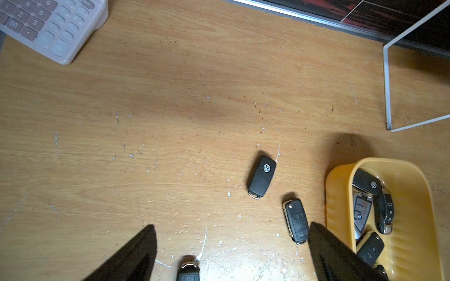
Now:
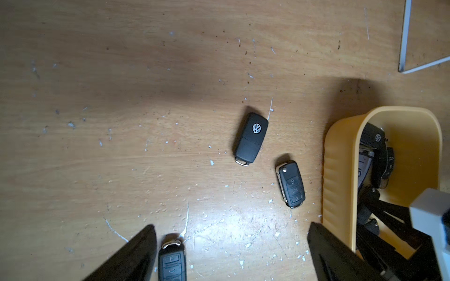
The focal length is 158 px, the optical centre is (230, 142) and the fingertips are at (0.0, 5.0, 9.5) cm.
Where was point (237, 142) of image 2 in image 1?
[250, 178]
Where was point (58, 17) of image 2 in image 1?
[138, 86]
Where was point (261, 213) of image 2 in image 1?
[269, 246]
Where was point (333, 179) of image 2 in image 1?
[334, 218]
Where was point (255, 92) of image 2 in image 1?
[266, 140]
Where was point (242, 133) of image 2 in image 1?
[255, 171]
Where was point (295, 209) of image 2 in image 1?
[301, 245]
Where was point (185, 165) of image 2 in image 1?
[208, 194]
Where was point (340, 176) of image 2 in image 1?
[339, 216]
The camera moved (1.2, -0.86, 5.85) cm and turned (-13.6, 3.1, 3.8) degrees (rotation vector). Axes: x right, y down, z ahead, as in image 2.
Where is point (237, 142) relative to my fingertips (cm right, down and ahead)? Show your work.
Same point in image 1: (250, 178)
Lens distortion: small
Without the rotation = (250, 178) rotated by (13.6, -3.1, -3.8) degrees = (242, 139)
Shift in x = 242 - 237 = 5 px, too small to triangulate
Estimated depth ≈ 22.3 cm
Right of the camera = (x - centre x) · depth / focal length = (237 - 230) · 22.3 / 158 = 1.0 cm
Down from the camera = (y - centre y) · depth / focal length = (142 - 142) · 22.3 / 158 = 0.0 cm
From the fingertips = (right, down, depth) - fingertips = (1.0, 0.0, 22.3) - (0.0, 5.0, 9.5) = (1.0, -5.0, 12.8) cm
Between the fingers? no
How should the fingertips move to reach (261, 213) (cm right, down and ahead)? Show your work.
Same point in image 1: (269, 246)
Lens distortion: small, but non-square pixels can throw off triangulation
Estimated depth ≈ 24.2 cm
Right of the camera ≈ 4.7 cm
Down from the camera ≈ 10.2 cm
From the fingertips = (right, down, depth) - fingertips = (4.7, 10.2, 24.2) - (0.0, 5.0, 9.5) = (4.7, 5.2, 14.7) cm
Between the fingers? no
